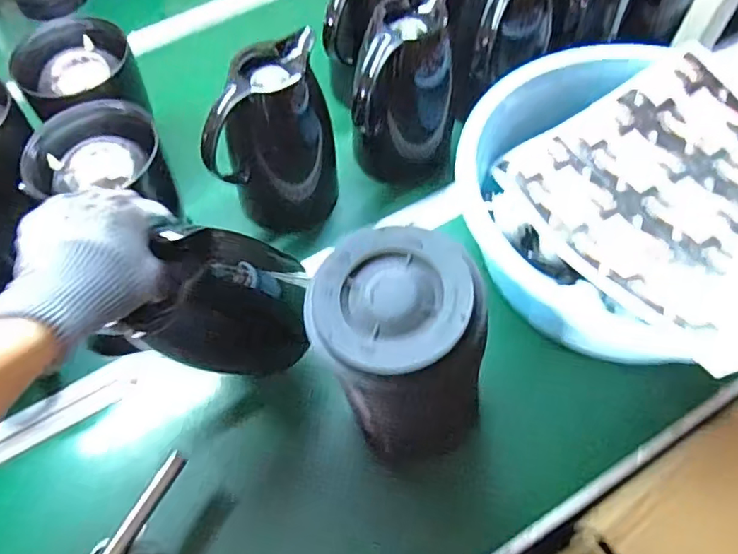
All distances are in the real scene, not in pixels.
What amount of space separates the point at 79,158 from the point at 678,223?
0.596m

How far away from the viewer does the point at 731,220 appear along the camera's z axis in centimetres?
57.1

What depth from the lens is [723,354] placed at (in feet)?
1.535

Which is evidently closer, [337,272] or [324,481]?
[337,272]

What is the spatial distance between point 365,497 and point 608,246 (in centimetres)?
34.7

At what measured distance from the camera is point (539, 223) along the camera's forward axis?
61.9cm

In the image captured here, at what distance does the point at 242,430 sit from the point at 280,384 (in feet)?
0.207

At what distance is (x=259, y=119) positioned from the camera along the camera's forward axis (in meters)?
0.585

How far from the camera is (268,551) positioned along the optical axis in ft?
1.681

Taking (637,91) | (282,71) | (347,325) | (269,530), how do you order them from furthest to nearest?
(637,91) > (282,71) > (269,530) > (347,325)

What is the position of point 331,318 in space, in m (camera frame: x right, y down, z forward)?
(-0.027, 0.029, 0.380)

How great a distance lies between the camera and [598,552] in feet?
1.620

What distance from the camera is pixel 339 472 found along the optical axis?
0.549 m

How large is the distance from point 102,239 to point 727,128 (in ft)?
2.061

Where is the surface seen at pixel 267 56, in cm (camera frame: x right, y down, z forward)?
(-10.9, -23.0, 58.8)

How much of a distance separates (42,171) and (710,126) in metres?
0.693

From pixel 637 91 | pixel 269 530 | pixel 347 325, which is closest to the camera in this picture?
pixel 347 325

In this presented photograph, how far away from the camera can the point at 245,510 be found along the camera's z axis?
1.734 feet

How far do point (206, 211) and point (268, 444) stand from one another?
31.6 centimetres

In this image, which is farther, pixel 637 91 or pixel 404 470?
pixel 637 91

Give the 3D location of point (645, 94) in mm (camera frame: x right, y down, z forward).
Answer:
(306, -204, 663)

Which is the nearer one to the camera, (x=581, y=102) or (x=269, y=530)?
(x=269, y=530)

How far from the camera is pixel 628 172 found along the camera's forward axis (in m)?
0.630
